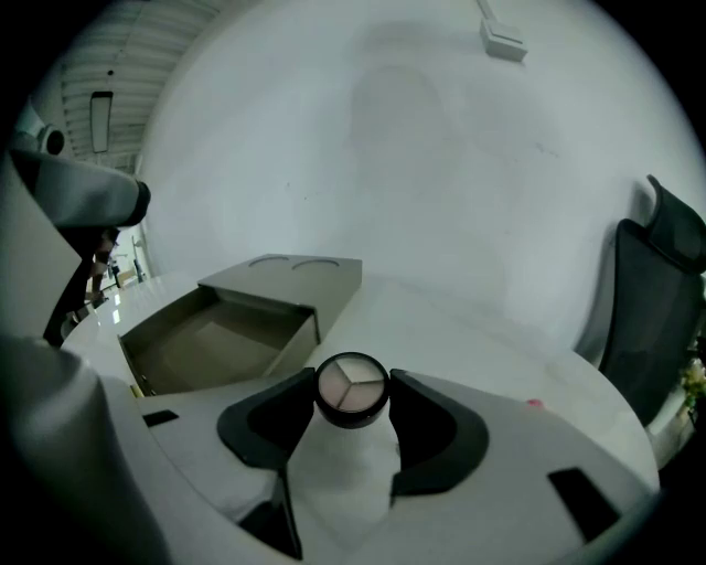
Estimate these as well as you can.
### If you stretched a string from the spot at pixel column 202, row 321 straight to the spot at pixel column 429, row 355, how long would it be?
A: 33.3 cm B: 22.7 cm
A

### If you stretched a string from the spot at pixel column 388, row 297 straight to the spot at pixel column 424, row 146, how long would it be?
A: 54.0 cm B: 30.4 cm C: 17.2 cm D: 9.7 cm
B

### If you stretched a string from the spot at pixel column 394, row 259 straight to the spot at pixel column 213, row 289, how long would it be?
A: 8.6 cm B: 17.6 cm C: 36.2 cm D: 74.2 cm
C

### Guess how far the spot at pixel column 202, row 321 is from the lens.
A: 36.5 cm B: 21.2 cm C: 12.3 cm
B

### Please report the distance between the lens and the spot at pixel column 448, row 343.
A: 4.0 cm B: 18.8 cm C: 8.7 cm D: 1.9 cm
B

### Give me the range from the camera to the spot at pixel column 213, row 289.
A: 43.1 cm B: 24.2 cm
B

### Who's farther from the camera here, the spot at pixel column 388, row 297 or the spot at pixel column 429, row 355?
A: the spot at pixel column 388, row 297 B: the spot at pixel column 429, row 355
A

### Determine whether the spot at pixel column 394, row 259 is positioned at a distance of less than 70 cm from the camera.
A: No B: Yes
B

